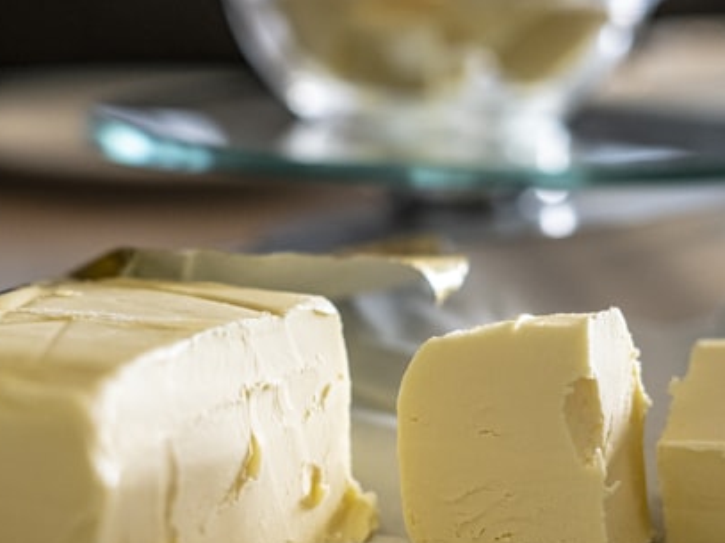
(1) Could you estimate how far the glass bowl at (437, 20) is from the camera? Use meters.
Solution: 0.737 m
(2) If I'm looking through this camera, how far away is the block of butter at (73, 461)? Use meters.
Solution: 0.471 m
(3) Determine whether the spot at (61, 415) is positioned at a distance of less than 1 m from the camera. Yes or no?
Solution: yes
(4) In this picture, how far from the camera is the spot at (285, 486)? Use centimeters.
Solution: 51.6 cm
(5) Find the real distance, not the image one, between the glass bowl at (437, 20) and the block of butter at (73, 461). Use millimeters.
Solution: 292 mm
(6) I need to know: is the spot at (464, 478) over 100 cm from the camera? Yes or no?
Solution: no
